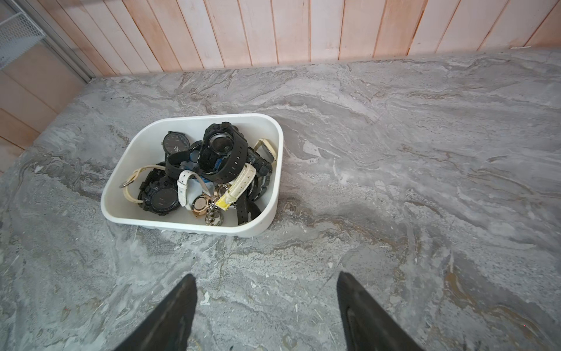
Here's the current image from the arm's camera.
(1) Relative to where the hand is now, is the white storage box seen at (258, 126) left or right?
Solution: Left
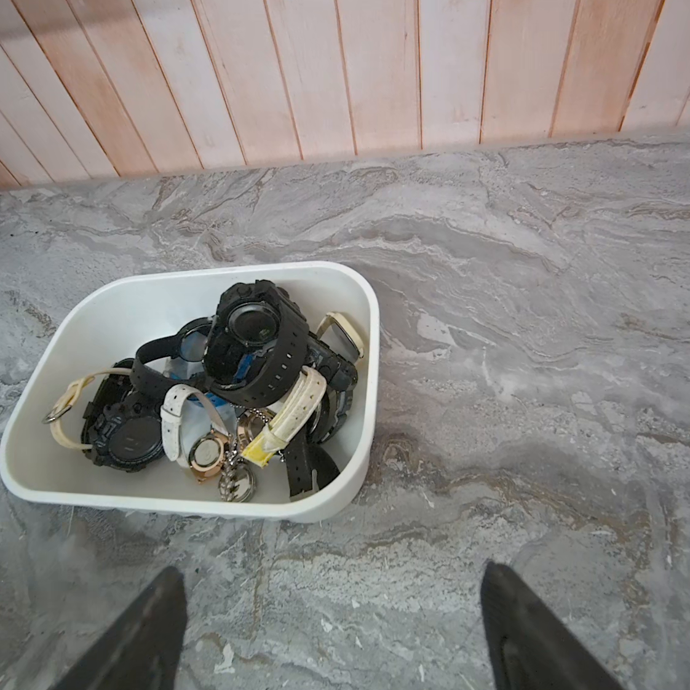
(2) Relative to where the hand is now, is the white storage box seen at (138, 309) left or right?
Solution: Left
